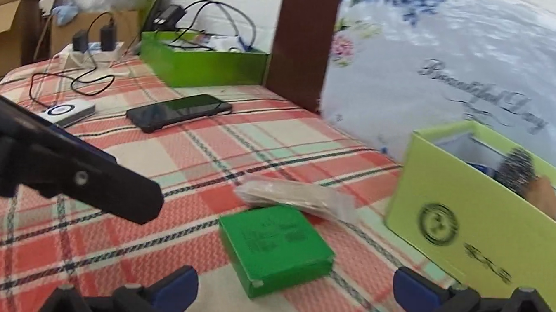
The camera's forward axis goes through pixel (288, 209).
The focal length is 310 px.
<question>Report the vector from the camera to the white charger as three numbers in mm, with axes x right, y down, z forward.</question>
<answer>(-305, -108, 319)</answer>
